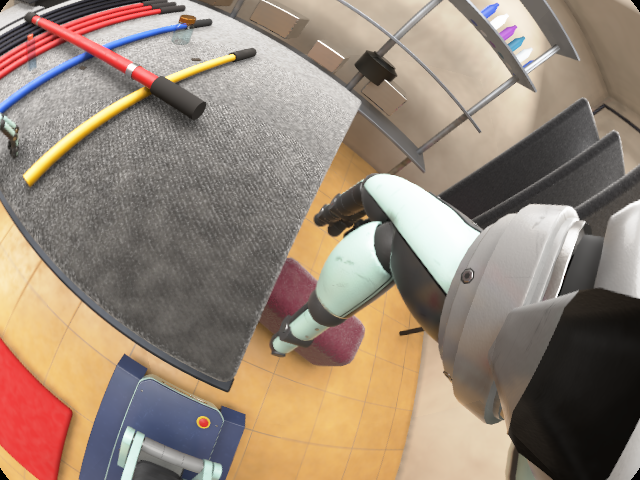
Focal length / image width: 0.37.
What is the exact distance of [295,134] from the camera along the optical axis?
576 millimetres

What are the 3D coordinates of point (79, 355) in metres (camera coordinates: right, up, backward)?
(-0.940, -0.451, -0.496)

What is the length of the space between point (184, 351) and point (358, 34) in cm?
210.7

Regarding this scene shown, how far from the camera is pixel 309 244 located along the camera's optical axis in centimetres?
139.7

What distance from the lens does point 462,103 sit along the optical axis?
4.888ft

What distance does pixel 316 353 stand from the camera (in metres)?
0.901

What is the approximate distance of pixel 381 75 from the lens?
1168 mm

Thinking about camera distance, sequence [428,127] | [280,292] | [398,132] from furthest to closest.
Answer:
[428,127], [398,132], [280,292]

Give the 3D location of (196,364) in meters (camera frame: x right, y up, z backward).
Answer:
(-0.166, -0.168, -0.258)

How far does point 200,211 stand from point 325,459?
1.299m

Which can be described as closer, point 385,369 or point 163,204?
point 163,204

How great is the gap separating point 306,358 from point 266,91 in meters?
1.076

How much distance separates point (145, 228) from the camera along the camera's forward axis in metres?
0.285

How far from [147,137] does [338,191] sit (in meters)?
1.521

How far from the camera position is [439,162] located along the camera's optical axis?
1979 millimetres

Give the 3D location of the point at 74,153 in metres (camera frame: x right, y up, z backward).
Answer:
(-0.427, 0.151, -0.231)

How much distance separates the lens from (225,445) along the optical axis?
0.590m

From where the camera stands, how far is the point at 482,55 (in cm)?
111.7

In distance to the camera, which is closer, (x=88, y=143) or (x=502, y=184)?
(x=88, y=143)

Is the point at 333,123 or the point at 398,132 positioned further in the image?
the point at 398,132

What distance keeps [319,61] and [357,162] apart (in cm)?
107.0

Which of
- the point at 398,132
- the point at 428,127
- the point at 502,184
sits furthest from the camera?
the point at 428,127

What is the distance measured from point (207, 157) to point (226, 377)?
37.8cm
